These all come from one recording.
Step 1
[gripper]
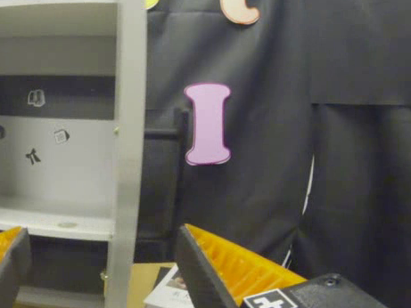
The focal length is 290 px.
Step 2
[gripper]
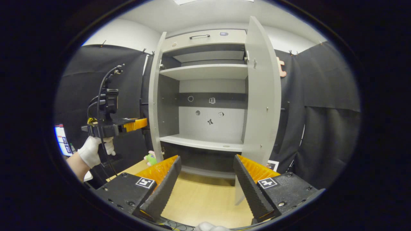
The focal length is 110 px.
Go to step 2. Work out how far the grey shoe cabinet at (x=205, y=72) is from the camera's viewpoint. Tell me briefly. 16 cm or so.
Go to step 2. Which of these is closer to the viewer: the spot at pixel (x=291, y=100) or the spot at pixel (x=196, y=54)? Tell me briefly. Closer: the spot at pixel (x=196, y=54)
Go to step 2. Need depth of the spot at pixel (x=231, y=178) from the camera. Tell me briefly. Maybe 16 cm.
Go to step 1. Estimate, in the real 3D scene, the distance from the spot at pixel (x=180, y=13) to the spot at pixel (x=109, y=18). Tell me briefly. Just about 17 cm.
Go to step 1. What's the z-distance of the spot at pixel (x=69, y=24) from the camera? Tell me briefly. It's 14 cm away.
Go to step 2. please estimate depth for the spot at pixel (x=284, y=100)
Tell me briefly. I'd estimate 24 cm.
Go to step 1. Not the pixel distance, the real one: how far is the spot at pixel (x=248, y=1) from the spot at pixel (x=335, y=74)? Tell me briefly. Around 14 cm, point to point.
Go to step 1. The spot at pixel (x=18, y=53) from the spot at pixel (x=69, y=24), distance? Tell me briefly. I get 7 cm.
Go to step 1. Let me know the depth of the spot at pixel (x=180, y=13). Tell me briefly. Roughly 28 cm from the viewpoint.
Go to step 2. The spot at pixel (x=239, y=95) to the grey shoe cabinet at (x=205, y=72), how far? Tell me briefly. My estimate is 10 cm.
